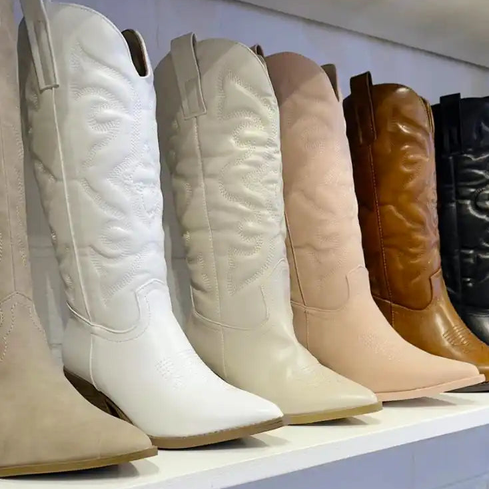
Say how far the boot pull tab at column 40, row 34 is from the white cowboy boot at column 117, row 230.
189 millimeters
Measure the boot sole at column 170, row 441 to the spot at pixel column 148, row 321, straight line.
112 millimeters
Estimate the real-world distance between the spot at pixel column 264, row 132 and the spot at pixel column 119, row 132.
160 millimeters
